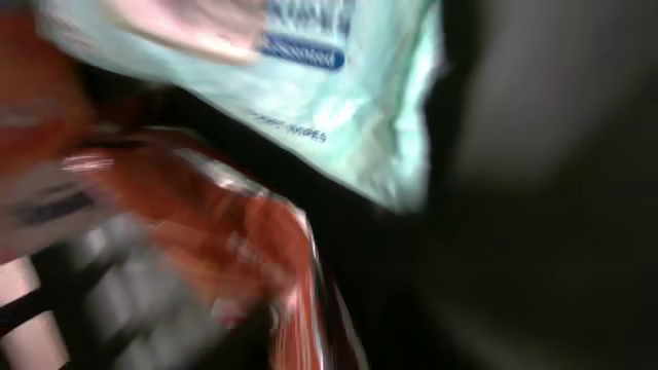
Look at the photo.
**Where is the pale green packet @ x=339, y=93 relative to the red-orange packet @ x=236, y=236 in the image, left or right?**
right

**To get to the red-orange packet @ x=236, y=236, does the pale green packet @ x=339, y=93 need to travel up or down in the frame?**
down

